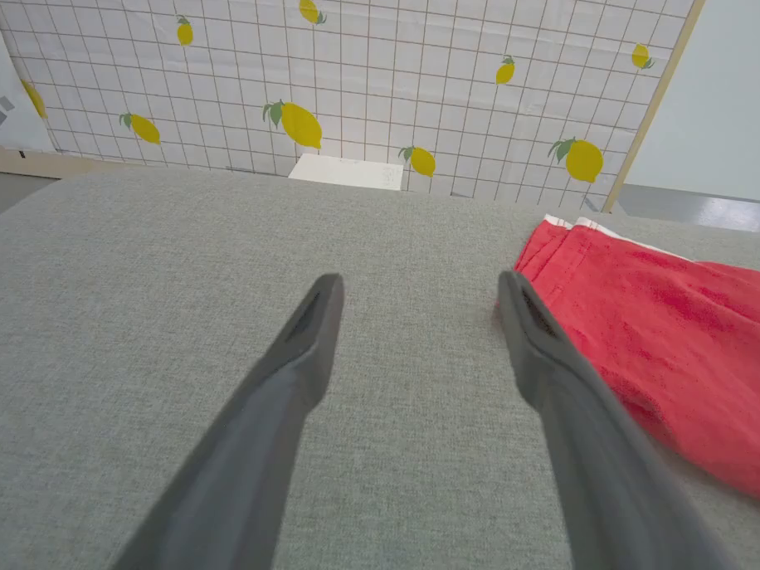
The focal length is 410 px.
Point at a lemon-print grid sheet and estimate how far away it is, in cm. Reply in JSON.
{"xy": [341, 64], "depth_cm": 75.3}
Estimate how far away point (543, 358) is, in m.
0.08
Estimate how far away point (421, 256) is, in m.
0.29
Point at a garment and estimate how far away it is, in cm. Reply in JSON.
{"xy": [723, 362], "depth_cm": 20.8}
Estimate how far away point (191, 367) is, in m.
0.20
